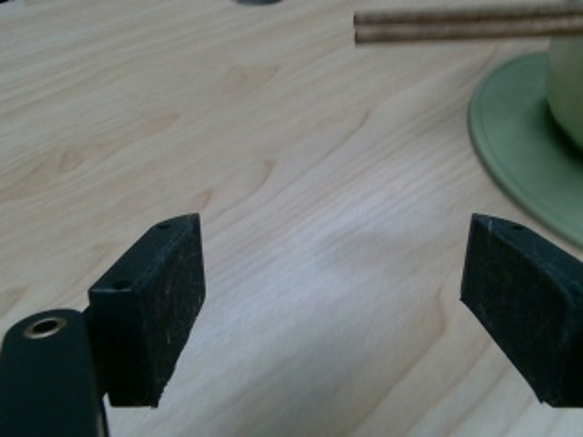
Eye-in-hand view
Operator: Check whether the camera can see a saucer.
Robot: yes
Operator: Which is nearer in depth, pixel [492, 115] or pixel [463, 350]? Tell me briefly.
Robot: Pixel [463, 350], it seems.
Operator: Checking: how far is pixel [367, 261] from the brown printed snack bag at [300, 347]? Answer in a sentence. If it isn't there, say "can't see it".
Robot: can't see it
